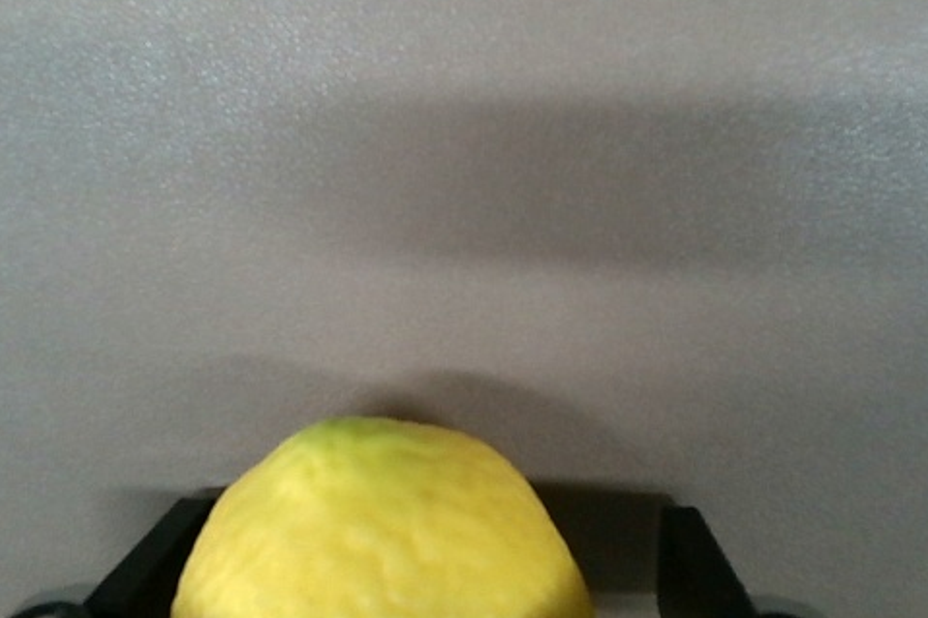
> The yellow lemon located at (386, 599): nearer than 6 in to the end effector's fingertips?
Yes
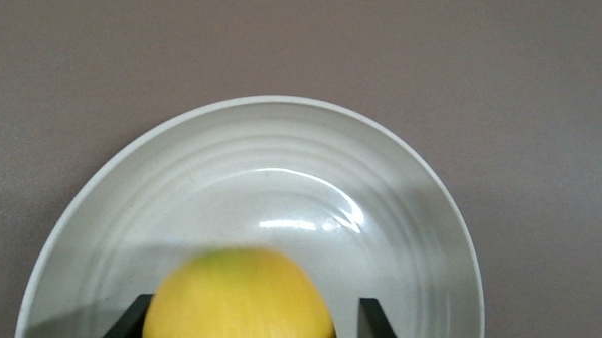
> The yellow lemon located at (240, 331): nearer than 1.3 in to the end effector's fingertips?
No
